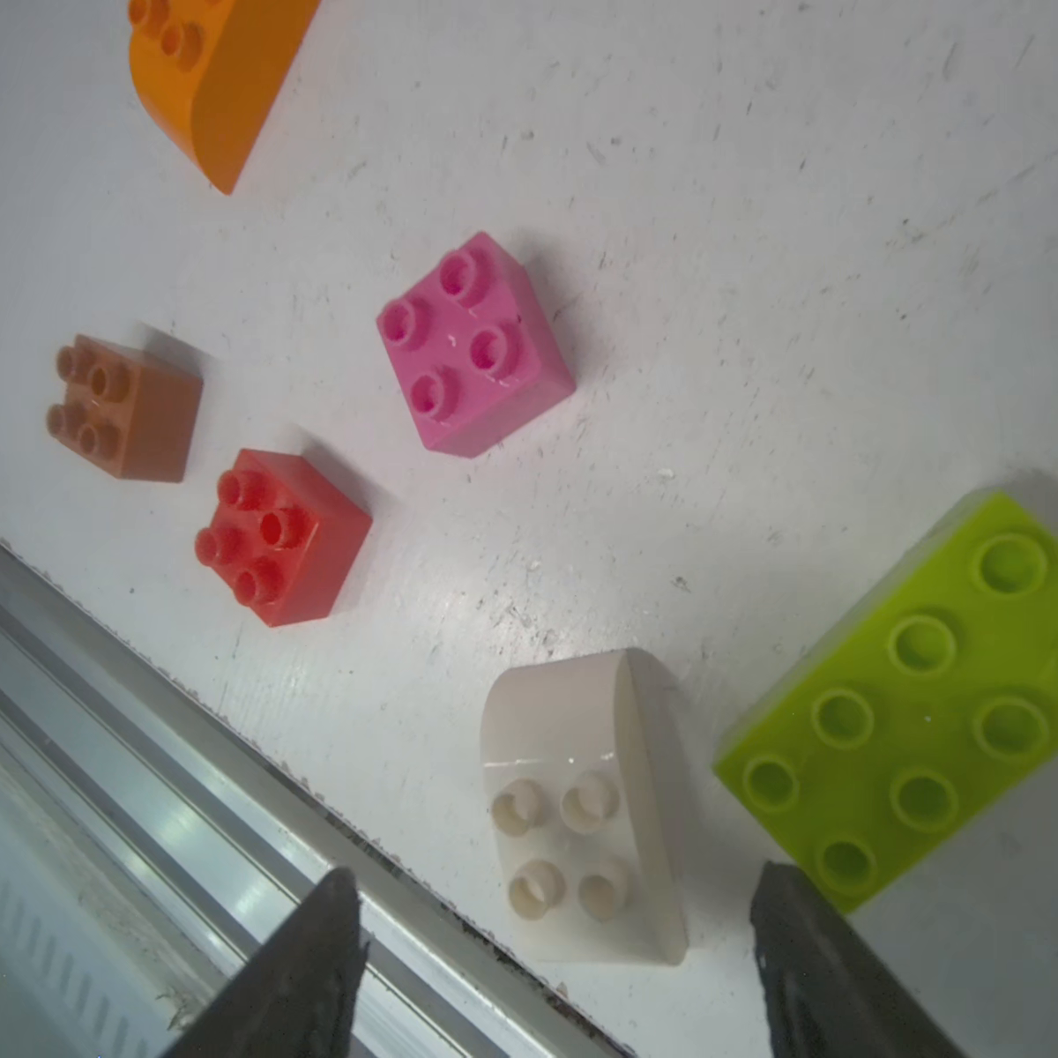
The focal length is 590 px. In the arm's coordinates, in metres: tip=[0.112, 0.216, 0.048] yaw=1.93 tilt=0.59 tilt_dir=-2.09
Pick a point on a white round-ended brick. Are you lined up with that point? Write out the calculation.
White round-ended brick: pixel (577, 804)
Spot straight below the gripper: (581, 826)
Offset right in the image ~ -0.001 m
Offset up in the image ~ 0.004 m
Image right, in the arm's axes = (cos(yaw), sin(yaw)) = (cos(1.93), sin(1.93)) = (-0.352, 0.936)
Image up, in the arm's axes = (-sin(yaw), cos(yaw)) = (-0.936, -0.352)
Move = offset right * image right + offset up * image up = -0.001 * (-0.352, 0.936) + 0.004 * (-0.936, -0.352) = (-0.003, -0.002) m
Target = tip + move = (0.112, 0.216) + (-0.003, -0.002) = (0.109, 0.214) m
Distance to move = sqrt((-0.003)**2 + (-0.002)**2) = 0.004 m
Lined up (within 0.02 m)? 0.004 < 0.02, so yes
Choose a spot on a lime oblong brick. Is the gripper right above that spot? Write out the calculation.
Lime oblong brick: pixel (951, 698)
Spot straight below the gripper: (581, 826)
Offset right in the image ~ 0.057 m
Offset up in the image ~ 0.030 m
Image right, in the arm's axes = (cos(yaw), sin(yaw)) = (cos(1.93), sin(1.93)) = (-0.352, 0.936)
Image up, in the arm's axes = (-sin(yaw), cos(yaw)) = (-0.936, -0.352)
Move = offset right * image right + offset up * image up = 0.057 * (-0.352, 0.936) + 0.030 * (-0.936, -0.352) = (-0.048, 0.043) m
Target = tip + move = (0.112, 0.216) + (-0.048, 0.043) = (0.064, 0.259) m
Distance to move = sqrt((-0.048)**2 + 0.043**2) = 0.064 m
Lined up (within 0.02 m)? 0.064 >= 0.02, so no
